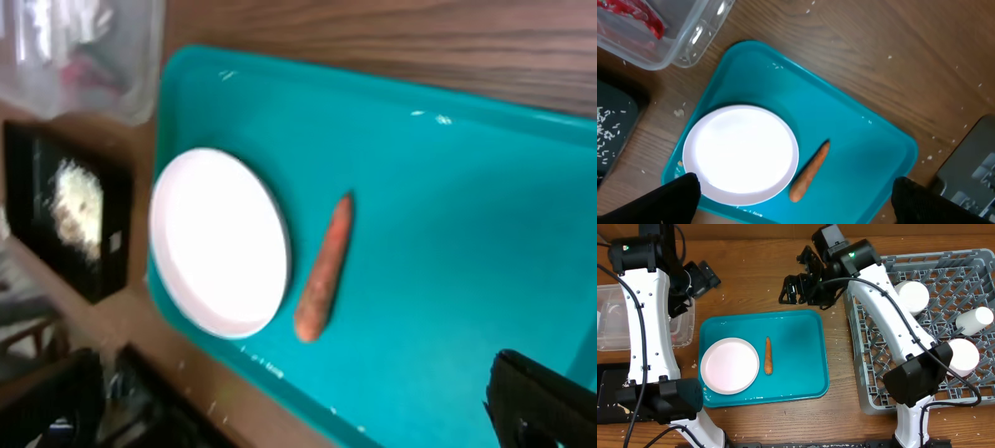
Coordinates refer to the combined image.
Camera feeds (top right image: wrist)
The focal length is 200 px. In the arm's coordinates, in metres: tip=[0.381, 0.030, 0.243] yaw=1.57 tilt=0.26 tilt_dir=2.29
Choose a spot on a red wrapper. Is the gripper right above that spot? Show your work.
Red wrapper: at (646, 19)
Spot straight below the gripper: (766, 90)
Offset right in the picture ≈ -0.142 m
Offset up in the picture ≈ 0.098 m
Picture right, in the arm's axes = (cos(yaw), sin(yaw)) = (cos(1.57), sin(1.57)) = (0.001, 1.000)
Picture up, in the arm's axes = (-sin(yaw), cos(yaw)) = (-1.000, 0.001)
Move = offset right * picture right + offset up * picture up = -0.142 * (0.001, 1.000) + 0.098 * (-1.000, 0.001) = (-0.098, -0.142) m
Goal = tip + move = (0.381, 0.030) + (-0.098, -0.142) = (0.283, -0.112) m
Distance to move = sqrt((-0.098)^2 + (-0.142)^2) = 0.173 m
Lined up (within 0.02 m)? 0.173 >= 0.02, so no
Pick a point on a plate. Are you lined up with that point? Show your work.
Plate: at (741, 154)
Spot straight below the gripper: (766, 90)
Offset right in the picture ≈ -0.047 m
Offset up in the picture ≈ -0.108 m
Picture right, in the arm's axes = (cos(yaw), sin(yaw)) = (cos(1.57), sin(1.57)) = (0.001, 1.000)
Picture up, in the arm's axes = (-sin(yaw), cos(yaw)) = (-1.000, 0.001)
Move = offset right * picture right + offset up * picture up = -0.047 * (0.001, 1.000) + (-0.108) * (-1.000, 0.001) = (0.108, -0.047) m
Goal = tip + move = (0.381, 0.030) + (0.108, -0.047) = (0.489, -0.017) m
Distance to move = sqrt(0.108^2 + (-0.047)^2) = 0.118 m
Lined up (within 0.02 m)? 0.118 >= 0.02, so no
